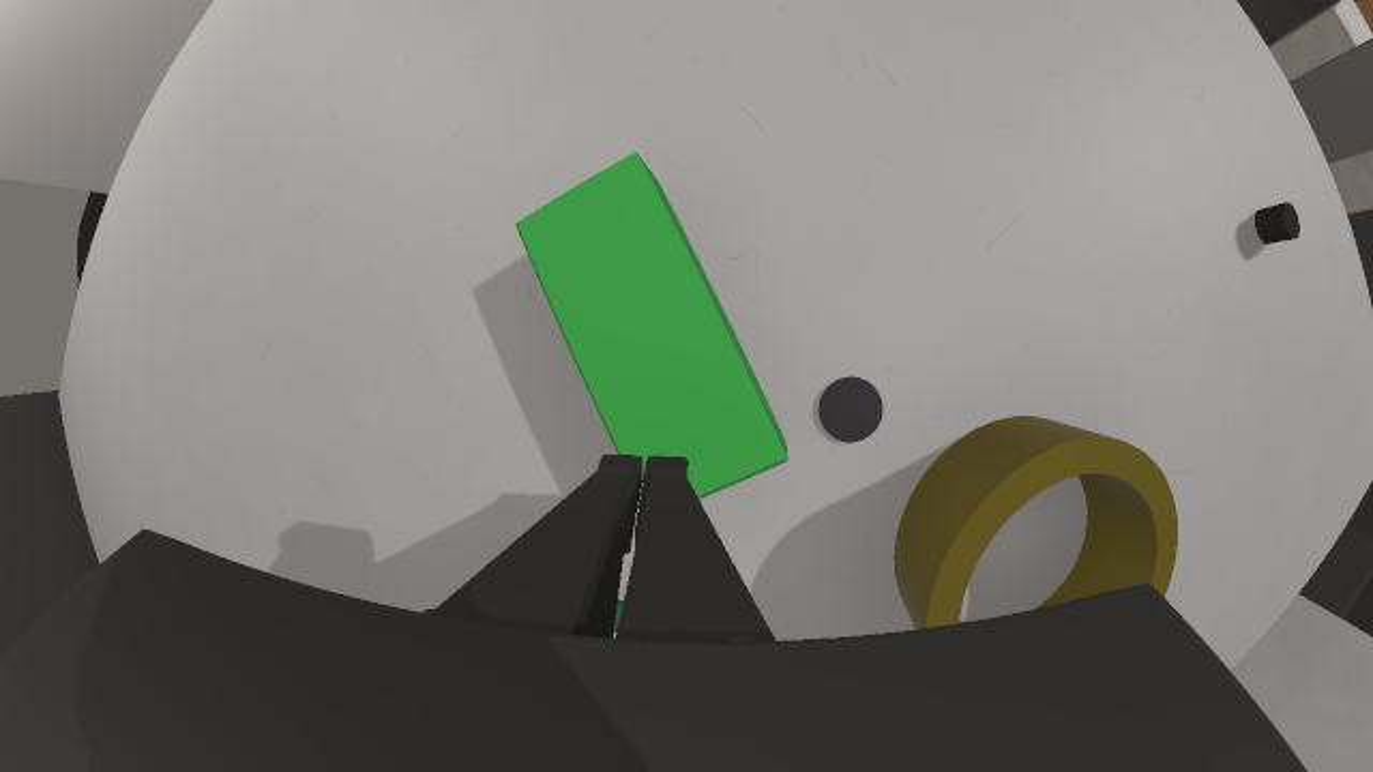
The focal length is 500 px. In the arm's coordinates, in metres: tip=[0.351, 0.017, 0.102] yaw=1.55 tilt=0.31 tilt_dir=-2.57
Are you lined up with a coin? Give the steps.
Coin: pixel (850, 408)
Going straight down, the gripper lands at: (660, 454)
Gap right in the image ≈ 0.059 m
Gap up in the image ≈ 0.012 m
Image right, in the arm's axes = (cos(yaw), sin(yaw)) = (cos(1.55), sin(1.55)) = (0.021, 1.000)
Image up, in the arm's axes = (-sin(yaw), cos(yaw)) = (-1.000, 0.021)
Move = gap right × image right + gap up × image up = 0.059 × (0.021, 1.000) + 0.012 × (-1.000, 0.021) = (-0.011, 0.059) m
New position = tip + move = (0.351, 0.017) + (-0.011, 0.059) = (0.340, 0.076) m
Distance to move = √((-0.011)² + 0.059²) = 0.060 m
Lined up (within 0.02 m)? 0.060 ≥ 0.02, so no
